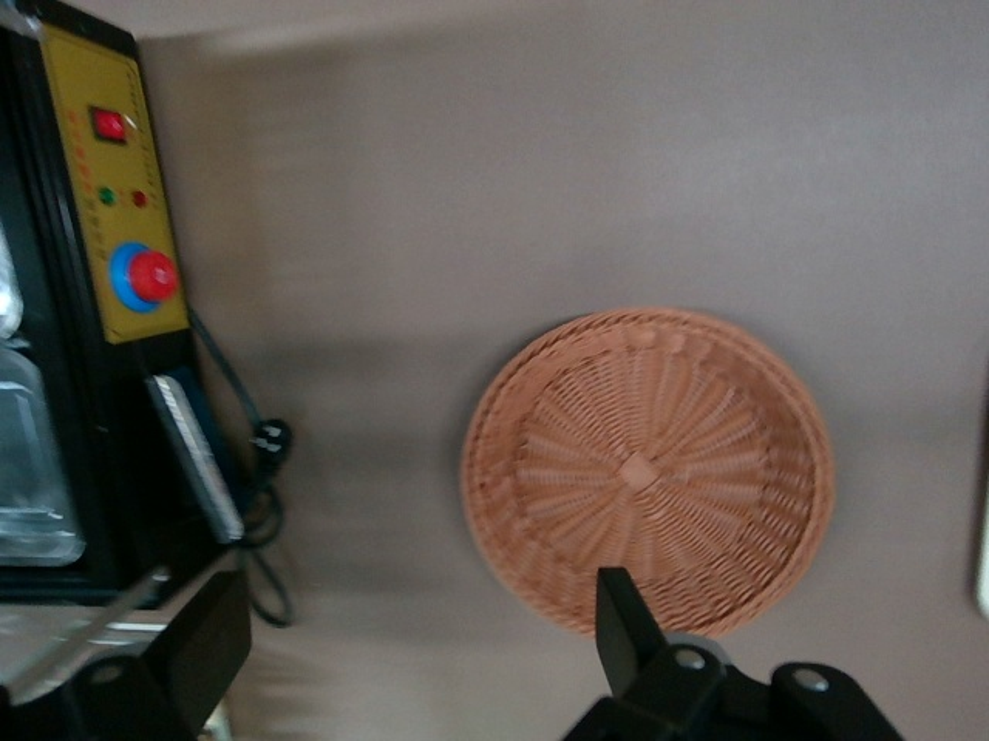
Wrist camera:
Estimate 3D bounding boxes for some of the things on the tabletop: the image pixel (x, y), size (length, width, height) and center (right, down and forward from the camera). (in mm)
- black yellow control box: [105, 133]; [223, 23, 109]; [-290, -143, 495] mm

